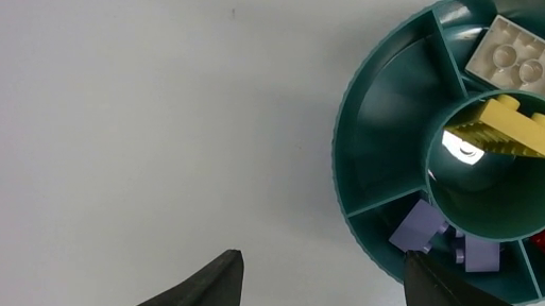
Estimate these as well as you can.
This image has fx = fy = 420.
### Looking down from my wrist, is the round teal dish @ (391, 158) off to my left? Yes or no?
no

### By how much, and which way, is the yellow brick @ (497, 129) off to the side of the gripper?
0.069 m to the right

### Forward distance along the tool axis, fingertips to the yellow brick @ (497, 129)?
0.045 m

### Tell me how much farther the gripper must advance to line up with the round teal dish @ (391, 158).
0.115 m

